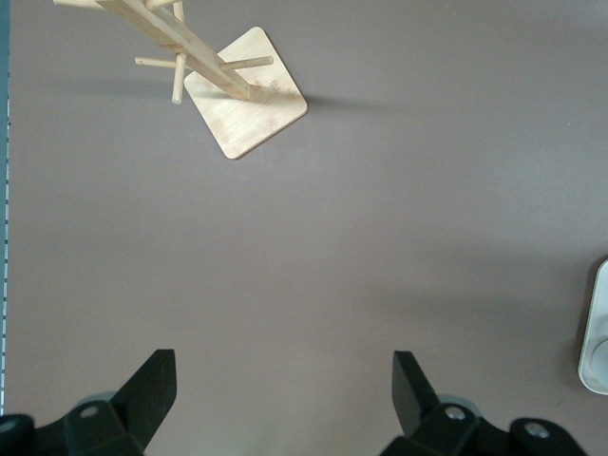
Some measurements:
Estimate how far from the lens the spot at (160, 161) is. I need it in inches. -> 25.6 in.
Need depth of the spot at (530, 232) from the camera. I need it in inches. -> 22.4 in.
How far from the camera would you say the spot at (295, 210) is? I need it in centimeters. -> 62.2 cm.
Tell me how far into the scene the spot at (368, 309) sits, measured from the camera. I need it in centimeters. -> 62.1 cm.
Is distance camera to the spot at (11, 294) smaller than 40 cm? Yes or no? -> No.
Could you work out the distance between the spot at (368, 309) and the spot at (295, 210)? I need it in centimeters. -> 20.6 cm.
